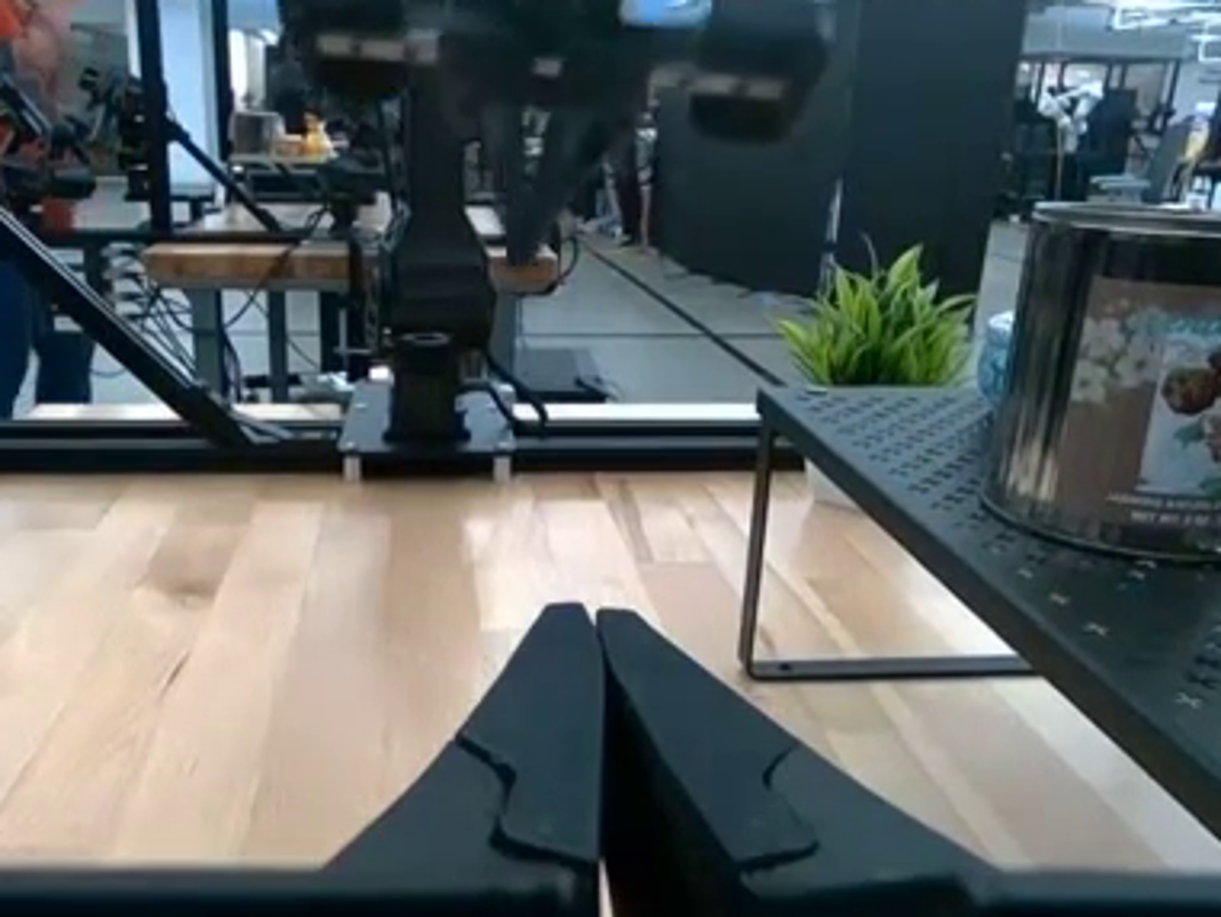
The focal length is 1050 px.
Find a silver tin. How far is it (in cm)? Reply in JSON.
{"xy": [1171, 296], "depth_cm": 26.1}
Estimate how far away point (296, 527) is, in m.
0.661
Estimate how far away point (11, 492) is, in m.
0.708
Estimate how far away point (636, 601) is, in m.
0.569
